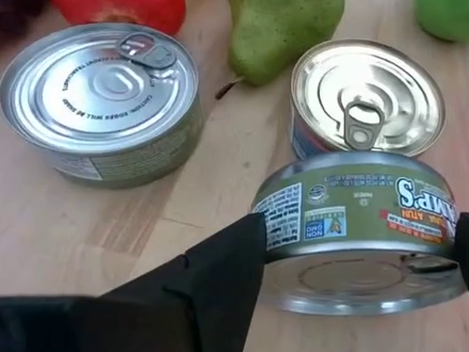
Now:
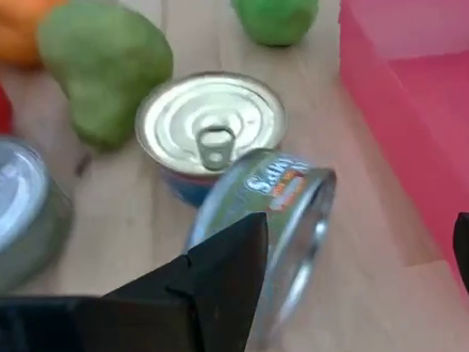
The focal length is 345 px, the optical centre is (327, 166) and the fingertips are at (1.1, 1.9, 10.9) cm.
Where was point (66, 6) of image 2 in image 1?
out of view
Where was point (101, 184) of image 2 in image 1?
[233, 115]
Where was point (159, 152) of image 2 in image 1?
[305, 107]
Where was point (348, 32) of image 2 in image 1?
out of view
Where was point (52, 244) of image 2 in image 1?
[178, 158]
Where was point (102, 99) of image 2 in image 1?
[265, 34]
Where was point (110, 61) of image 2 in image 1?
out of view
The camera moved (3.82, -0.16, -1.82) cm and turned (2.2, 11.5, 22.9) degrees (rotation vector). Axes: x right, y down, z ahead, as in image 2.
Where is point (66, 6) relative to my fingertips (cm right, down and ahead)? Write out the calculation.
In image 1: out of view, so can't triangulate
Estimated depth ≈ 21.2 cm
Right of the camera ≈ -16.2 cm
Down from the camera ≈ -10.0 cm
From the fingertips = (right, down, depth) - fingertips = (-16.2, -10.0, 21.2) - (1.1, 1.9, 10.9) = (-17.3, -11.9, 10.3) cm
Between the fingers? no
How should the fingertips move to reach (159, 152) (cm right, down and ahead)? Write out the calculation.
In image 1: (305, 107)
Lens distortion: small
Without the rotation = (305, 107) rotated by (-2.2, -11.5, -22.9) degrees = (216, 146)
Shift in x = 216 - 159 = 57 px
Pixels from centre = 216 - 327 = -111 px
Depth = (focal length · move right - pixels from centre · move ahead) / shift = (345 · 3.82 - (-111) · (-1.82)) / 57 = (1317.9 - 202.02) / 57 = 1115.88 / 57 = 19.6 cm
Right of the camera = (x - centre x) · depth / focal length = (159 - 327) · 19.6 / 345 = -9.5 cm
Down from the camera = (y - centre y) · depth / focal length = (152 - 166) · 19.6 / 345 = -0.8 cm
From the fingertips = (right, down, depth) - fingertips = (-9.5, -0.8, 19.6) - (1.1, 1.9, 10.9) = (-10.6, -2.7, 8.7) cm
Between the fingers? no
